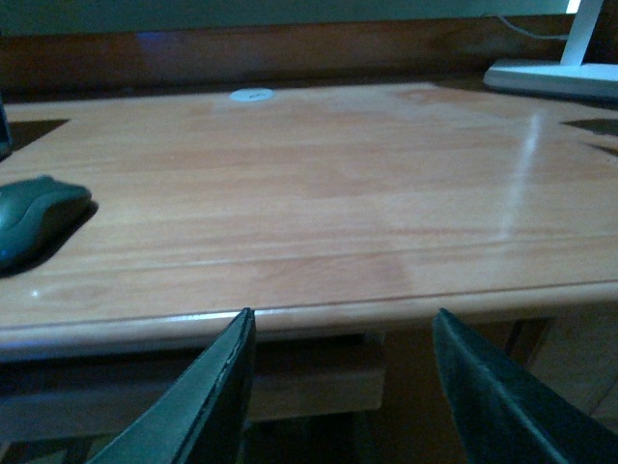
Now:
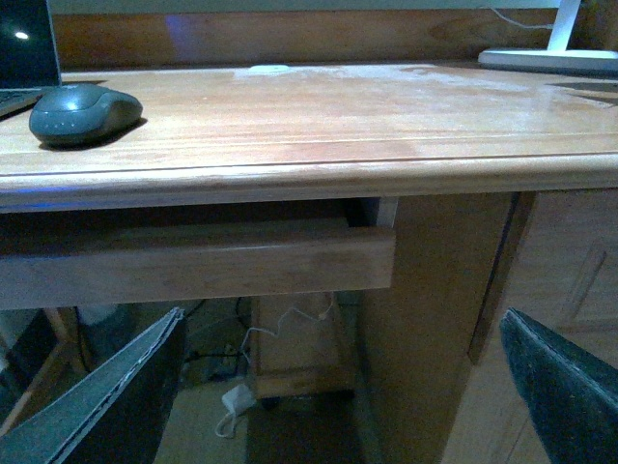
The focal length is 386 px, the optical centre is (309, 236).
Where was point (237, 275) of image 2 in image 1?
hidden
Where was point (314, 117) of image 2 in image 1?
[293, 198]
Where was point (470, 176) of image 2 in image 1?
[474, 317]
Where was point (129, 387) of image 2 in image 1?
on the gripper
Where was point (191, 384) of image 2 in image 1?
hidden
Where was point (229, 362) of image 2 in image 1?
hidden
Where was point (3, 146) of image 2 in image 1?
out of view
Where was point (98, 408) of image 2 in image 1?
on the gripper
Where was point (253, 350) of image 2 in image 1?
hidden
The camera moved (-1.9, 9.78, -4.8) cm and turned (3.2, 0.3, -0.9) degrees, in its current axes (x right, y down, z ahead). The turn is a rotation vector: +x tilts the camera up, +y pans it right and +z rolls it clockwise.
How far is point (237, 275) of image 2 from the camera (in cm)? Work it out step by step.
In image 1: hidden, so can't triangulate
Estimated depth ≈ 28.9 cm
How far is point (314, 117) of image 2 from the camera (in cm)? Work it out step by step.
In image 1: (293, 198)
Lens distortion: small
Without the rotation = (293, 198) rotated by (-3.2, -0.3, 0.9) degrees = (291, 219)
Shift in y = 219 − 117 = 102 px
Pixels from centre = 219 − 236 = -17 px
Depth = (focal length × move down − pixels from centre × move ahead) / shift = (386 × 9.78 − (-17) × (-4.8)) / 102 = (3775.08 − 81.6) / 102 = 3693.48 / 102 = 36.2 cm
